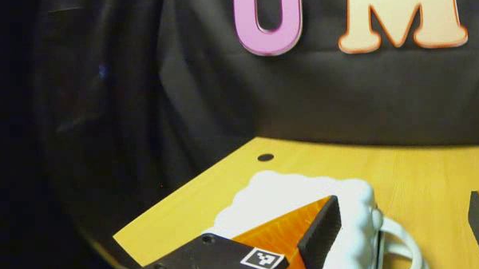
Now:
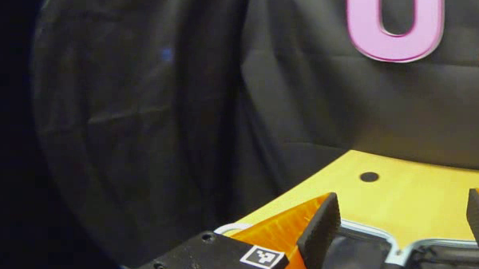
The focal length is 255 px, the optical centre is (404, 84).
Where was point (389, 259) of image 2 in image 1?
hidden
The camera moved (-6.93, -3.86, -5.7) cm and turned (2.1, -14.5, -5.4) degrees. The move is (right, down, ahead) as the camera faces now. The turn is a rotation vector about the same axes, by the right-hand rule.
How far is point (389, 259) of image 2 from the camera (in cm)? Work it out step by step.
In image 1: hidden, so can't triangulate
Depth by eye ≈ 27.5 cm
